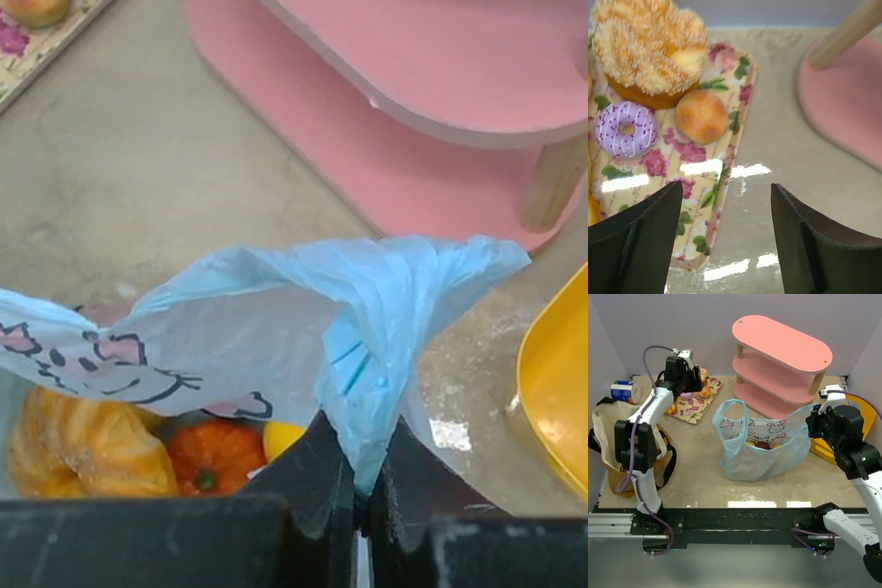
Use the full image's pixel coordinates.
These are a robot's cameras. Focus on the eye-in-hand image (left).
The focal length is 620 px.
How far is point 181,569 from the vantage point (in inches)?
1.25

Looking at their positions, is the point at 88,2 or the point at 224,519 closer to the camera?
the point at 224,519

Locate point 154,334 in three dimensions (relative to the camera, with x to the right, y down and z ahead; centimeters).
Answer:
(-4.4, 1.3, 20.4)

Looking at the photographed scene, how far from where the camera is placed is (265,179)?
0.517 m

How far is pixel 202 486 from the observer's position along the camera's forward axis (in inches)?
15.65

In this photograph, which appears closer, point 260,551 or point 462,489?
point 260,551

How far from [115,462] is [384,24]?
11.13 inches

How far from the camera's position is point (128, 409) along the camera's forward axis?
390 millimetres

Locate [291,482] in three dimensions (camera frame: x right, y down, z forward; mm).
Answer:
(0, 26, 85)

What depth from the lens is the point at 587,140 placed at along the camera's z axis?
324mm

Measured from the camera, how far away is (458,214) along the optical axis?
0.452 m

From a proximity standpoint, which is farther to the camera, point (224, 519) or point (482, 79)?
point (482, 79)

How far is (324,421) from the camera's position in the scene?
0.371ft

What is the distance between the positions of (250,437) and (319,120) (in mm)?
254

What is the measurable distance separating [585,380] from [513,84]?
9.15 inches

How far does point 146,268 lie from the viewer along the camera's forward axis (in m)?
0.508

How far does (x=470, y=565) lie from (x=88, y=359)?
0.203 meters
